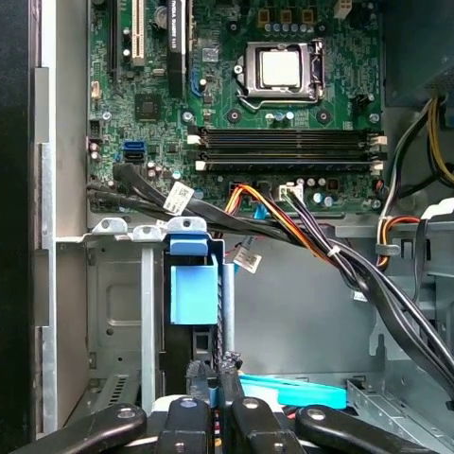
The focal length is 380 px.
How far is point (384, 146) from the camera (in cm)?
32.0
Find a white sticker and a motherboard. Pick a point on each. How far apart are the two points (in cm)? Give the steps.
White sticker: pixel (180, 196), depth ≈ 23.6 cm
Motherboard: pixel (218, 95), depth ≈ 31.1 cm
Gap across the image ≈ 9.6 cm
Depth gap = 31.1 − 23.6 = 7.5 cm
Total distance = √(gap across the image² + depth gap²) = √(9.6² + 7.5²) = 12.2 cm
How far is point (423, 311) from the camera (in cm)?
31.8
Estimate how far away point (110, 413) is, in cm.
10.2
